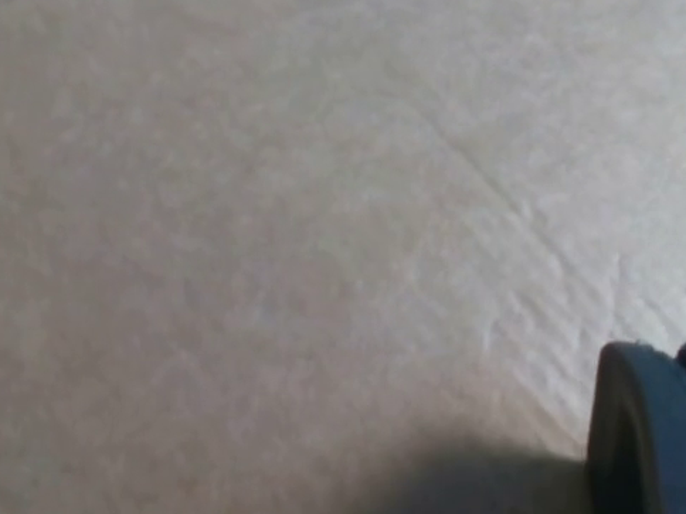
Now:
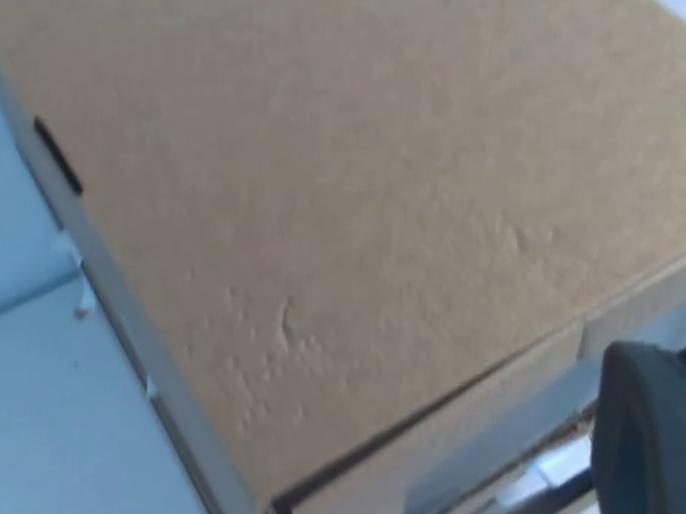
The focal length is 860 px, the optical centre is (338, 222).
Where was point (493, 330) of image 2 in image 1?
out of view
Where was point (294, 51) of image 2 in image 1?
out of view
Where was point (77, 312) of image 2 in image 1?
out of view
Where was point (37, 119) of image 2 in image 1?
out of view
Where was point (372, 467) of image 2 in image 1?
out of view
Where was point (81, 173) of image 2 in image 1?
out of view
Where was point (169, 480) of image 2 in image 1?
out of view
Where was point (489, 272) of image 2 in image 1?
out of view
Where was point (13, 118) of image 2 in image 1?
out of view
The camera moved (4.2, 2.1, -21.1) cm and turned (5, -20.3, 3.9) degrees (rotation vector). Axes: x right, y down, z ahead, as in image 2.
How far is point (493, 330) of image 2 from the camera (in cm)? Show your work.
Same point in image 1: out of view, so can't triangulate
Depth: about 29.2 cm
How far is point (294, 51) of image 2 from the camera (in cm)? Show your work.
Same point in image 1: out of view, so can't triangulate
Depth: about 38.7 cm
